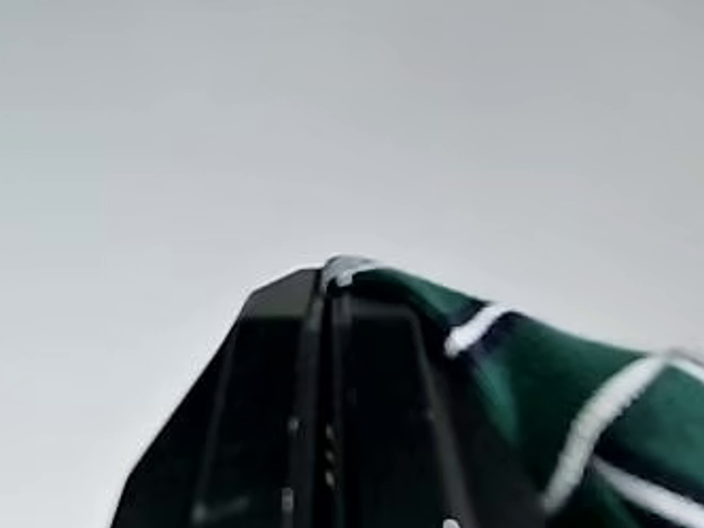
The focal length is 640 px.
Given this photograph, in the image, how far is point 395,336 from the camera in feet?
0.23

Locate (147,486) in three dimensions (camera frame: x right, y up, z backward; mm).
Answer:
(-19, -21, -62)

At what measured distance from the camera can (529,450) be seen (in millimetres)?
73

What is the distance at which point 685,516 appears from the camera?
69 mm

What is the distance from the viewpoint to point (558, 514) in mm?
71

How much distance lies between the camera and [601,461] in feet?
0.24

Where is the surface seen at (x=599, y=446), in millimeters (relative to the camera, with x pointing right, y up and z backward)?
(27, -20, -73)

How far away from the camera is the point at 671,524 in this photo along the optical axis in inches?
2.71

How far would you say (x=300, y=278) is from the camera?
8.4 centimetres

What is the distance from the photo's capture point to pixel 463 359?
0.07m

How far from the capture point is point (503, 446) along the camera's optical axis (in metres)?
0.06
